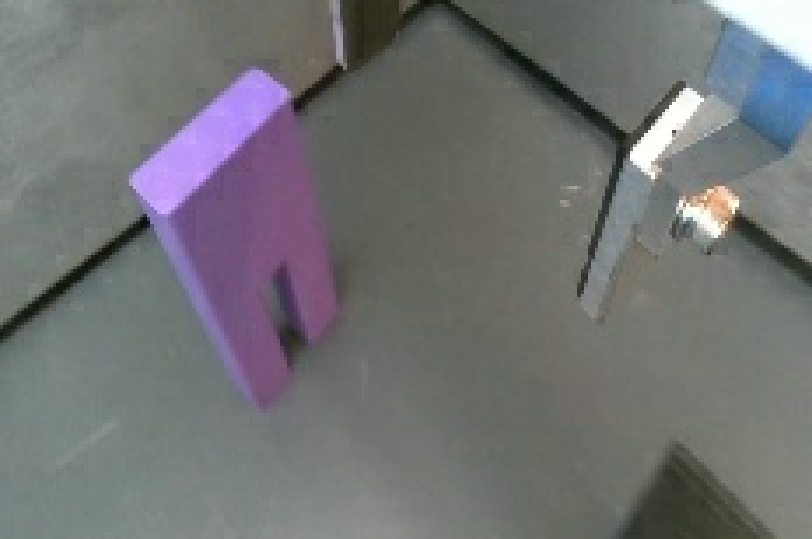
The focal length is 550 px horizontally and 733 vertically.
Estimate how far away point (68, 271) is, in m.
0.272
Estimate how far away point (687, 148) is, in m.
0.101
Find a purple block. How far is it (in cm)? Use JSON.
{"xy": [232, 204], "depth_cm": 18.5}
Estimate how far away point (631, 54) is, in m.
0.304
